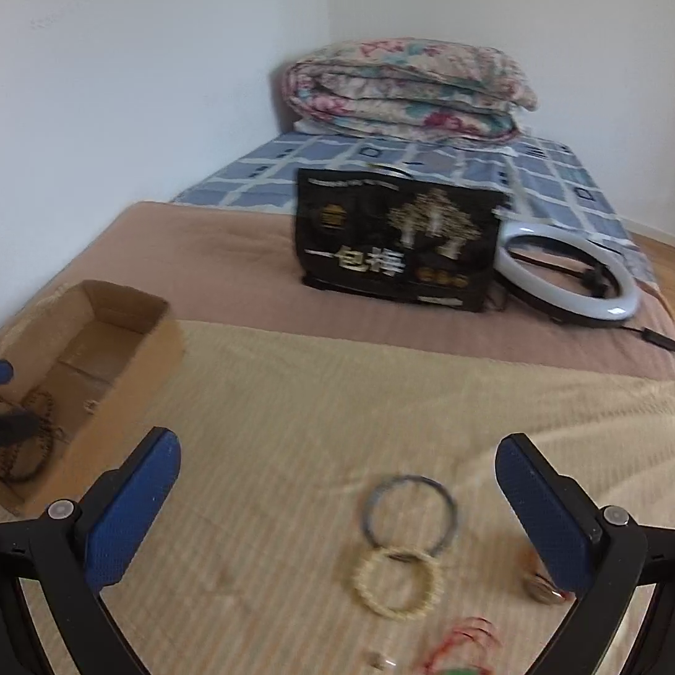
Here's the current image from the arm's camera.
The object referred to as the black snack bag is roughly 22.7 cm long.
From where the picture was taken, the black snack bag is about 41.6 cm away.
